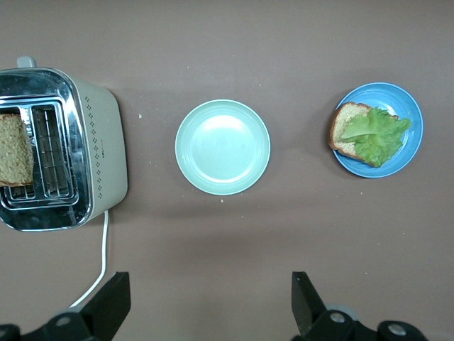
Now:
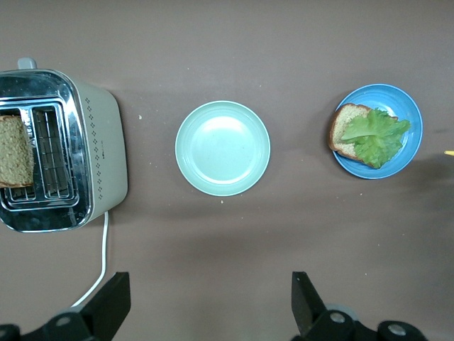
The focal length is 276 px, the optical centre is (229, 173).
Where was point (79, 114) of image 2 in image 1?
[79, 113]
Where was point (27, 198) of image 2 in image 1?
[26, 197]
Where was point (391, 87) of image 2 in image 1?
[391, 86]
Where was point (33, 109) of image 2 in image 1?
[33, 107]
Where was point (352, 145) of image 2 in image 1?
[352, 144]
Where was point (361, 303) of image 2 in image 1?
[361, 302]
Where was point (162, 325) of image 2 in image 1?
[162, 324]
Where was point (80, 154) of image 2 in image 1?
[80, 153]
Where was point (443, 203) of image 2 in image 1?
[443, 202]
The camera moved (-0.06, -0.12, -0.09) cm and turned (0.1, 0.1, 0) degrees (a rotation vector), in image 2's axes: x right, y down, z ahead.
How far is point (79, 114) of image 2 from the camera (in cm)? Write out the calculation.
Match in image 1: (79, 113)
Lens distortion: small
With the camera's turn undone = (79, 113) rotated by (-0.1, -0.1, 0) degrees = (78, 113)
Disparity in x = 78 - 79 = -1 px, too small to triangulate
Depth ~ 41.2 cm
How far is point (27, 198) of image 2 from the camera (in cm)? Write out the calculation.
Match in image 1: (26, 197)
Lens distortion: small
With the camera's turn undone = (26, 197) rotated by (-0.1, -0.1, 0) degrees = (25, 198)
Disparity in x = 25 - 27 = -2 px, too small to triangulate
Depth ~ 42.1 cm
